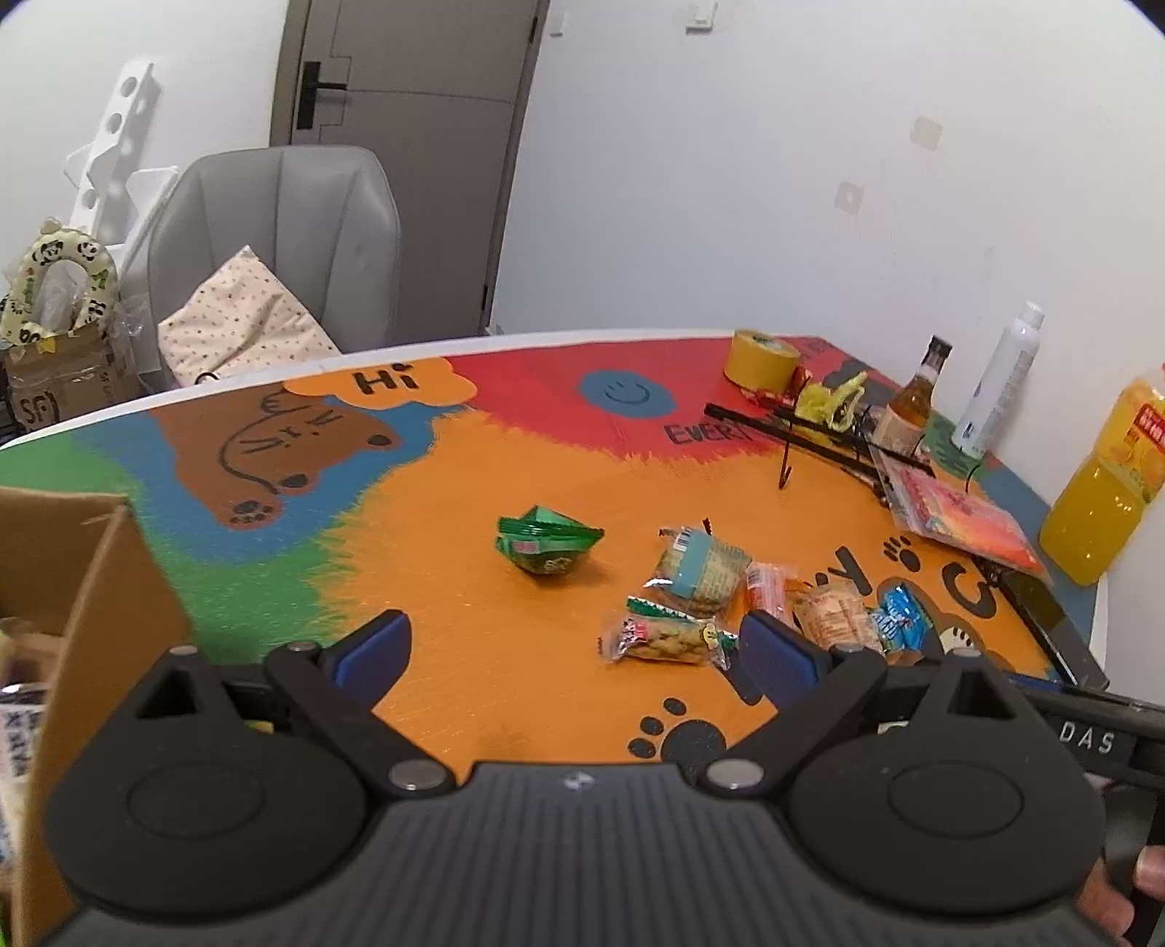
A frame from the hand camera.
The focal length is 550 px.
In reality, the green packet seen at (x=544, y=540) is 4.7 cm wide.
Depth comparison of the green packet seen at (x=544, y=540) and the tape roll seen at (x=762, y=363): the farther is the tape roll.
